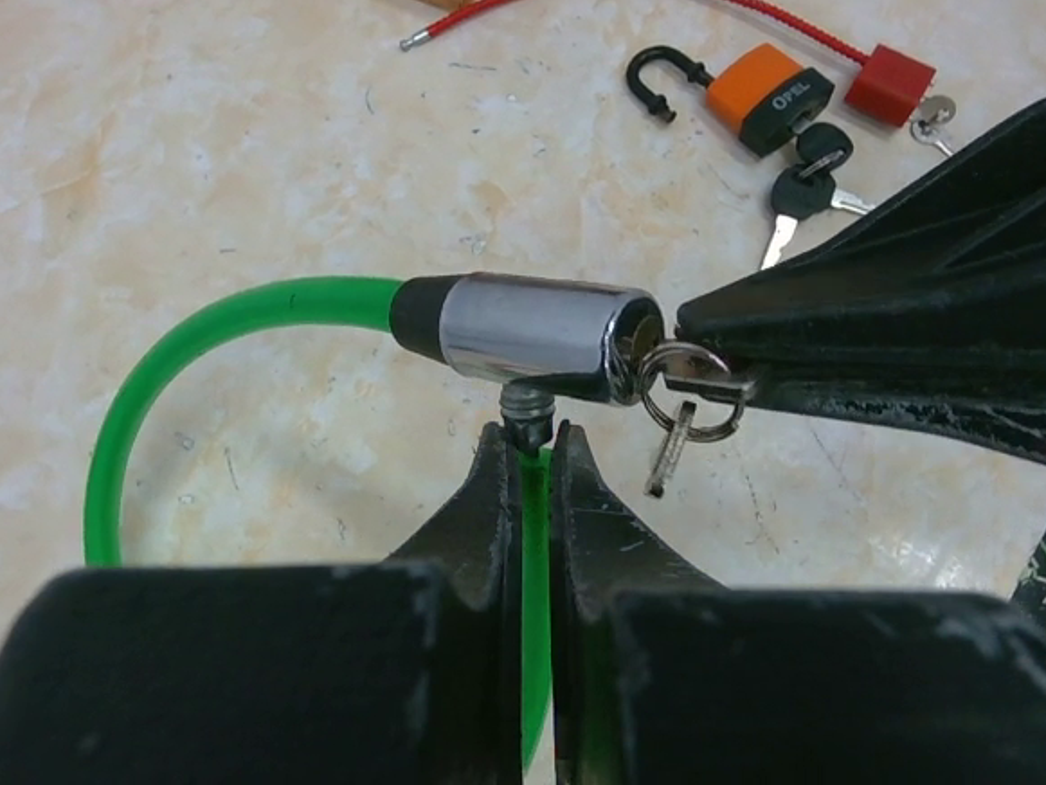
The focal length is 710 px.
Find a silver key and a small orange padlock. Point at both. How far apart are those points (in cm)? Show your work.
Silver key: pixel (784, 225), depth ≈ 32.2 cm
Small orange padlock: pixel (764, 96), depth ≈ 32.3 cm
Difference across the image ≈ 6.1 cm
Depth difference = 32.3 - 32.2 = 0.1 cm
Total distance = √(difference across the image² + depth difference²) = √(6.1² + 0.1²) = 6.1 cm
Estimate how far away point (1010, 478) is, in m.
0.29
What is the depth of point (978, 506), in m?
0.28
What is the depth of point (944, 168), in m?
0.12
